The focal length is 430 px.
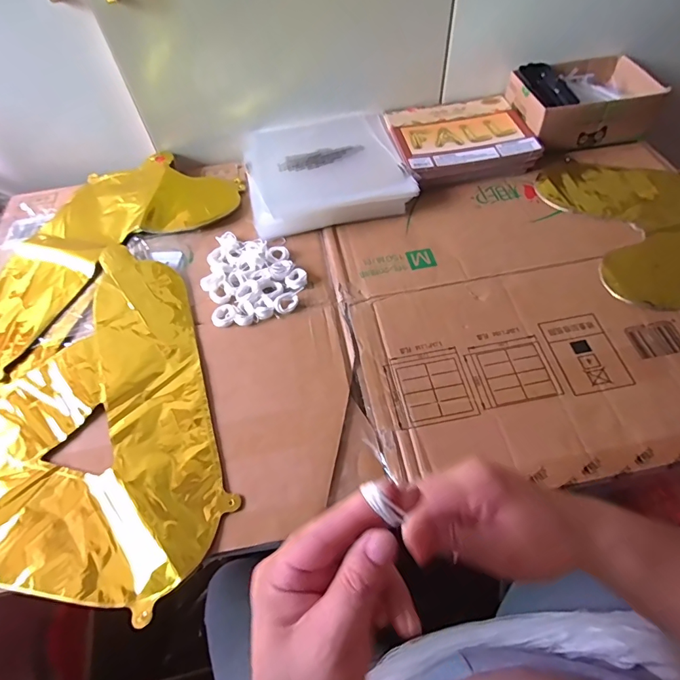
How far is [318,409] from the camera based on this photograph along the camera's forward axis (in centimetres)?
44.0

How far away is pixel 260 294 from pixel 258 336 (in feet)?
0.197

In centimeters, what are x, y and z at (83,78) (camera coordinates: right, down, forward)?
(-39.2, -40.0, 65.9)

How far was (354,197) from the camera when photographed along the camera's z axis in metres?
0.593

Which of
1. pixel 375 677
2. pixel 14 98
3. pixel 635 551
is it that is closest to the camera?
pixel 635 551

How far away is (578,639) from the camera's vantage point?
17.93 inches

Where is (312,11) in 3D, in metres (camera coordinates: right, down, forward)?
(-0.037, -0.447, 0.587)

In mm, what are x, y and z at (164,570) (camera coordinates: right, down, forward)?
(-146, 193, 360)

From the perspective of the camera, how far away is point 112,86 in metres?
0.667

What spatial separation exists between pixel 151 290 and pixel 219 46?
0.351 meters

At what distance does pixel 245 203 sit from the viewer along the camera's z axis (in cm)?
63.9

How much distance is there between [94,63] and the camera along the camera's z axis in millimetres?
644

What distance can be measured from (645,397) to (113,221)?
69.7 cm

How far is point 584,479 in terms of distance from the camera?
0.397m

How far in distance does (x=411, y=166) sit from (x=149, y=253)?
1.253ft

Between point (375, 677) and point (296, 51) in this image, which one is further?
point (296, 51)

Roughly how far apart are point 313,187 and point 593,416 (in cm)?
44.8

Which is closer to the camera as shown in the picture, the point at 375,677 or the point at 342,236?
the point at 375,677

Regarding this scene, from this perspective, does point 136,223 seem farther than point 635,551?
Yes

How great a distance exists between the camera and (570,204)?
1.926ft

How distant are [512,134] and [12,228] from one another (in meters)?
0.759

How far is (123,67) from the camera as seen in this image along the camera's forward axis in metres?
0.585

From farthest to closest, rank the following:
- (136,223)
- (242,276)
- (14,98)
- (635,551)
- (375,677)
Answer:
(14,98) > (136,223) > (242,276) > (375,677) > (635,551)
